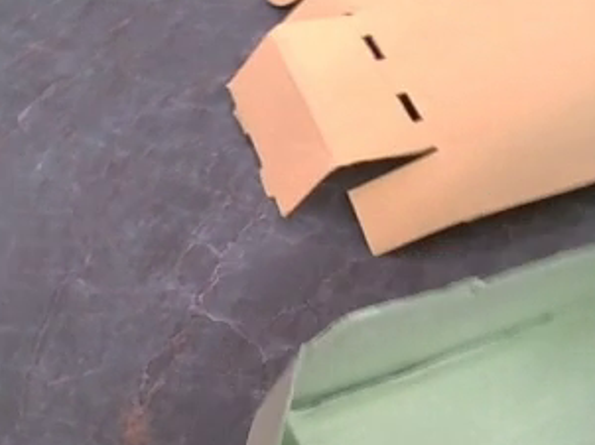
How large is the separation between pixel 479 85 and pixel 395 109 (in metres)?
0.045

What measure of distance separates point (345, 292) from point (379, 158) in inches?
2.50

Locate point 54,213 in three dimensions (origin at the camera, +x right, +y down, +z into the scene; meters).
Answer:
(-0.121, -0.004, 0.384)

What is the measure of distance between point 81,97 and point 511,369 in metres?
0.331

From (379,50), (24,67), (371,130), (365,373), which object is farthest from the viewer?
(24,67)

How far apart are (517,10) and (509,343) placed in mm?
287

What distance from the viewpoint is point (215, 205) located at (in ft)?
1.260

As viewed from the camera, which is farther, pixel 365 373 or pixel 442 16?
pixel 442 16

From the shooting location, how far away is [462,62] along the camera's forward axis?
402mm

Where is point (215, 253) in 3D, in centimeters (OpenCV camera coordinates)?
(-3.8, 1.5, 36.5)

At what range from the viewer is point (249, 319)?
33.9cm

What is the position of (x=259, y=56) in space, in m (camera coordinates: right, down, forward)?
(-0.020, -0.085, 0.414)

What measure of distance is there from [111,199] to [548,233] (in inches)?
8.32

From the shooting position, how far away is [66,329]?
337mm

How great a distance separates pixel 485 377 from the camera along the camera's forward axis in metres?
0.174

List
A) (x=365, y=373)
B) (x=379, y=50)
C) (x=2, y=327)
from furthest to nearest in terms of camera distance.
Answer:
(x=379, y=50)
(x=2, y=327)
(x=365, y=373)

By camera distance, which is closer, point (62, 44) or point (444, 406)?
point (444, 406)

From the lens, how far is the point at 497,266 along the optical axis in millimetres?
354

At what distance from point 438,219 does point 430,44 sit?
10.4cm

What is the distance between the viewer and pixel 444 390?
170 mm

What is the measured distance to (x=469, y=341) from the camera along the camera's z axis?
0.177m

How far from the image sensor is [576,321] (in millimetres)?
191

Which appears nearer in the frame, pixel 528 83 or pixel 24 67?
pixel 528 83
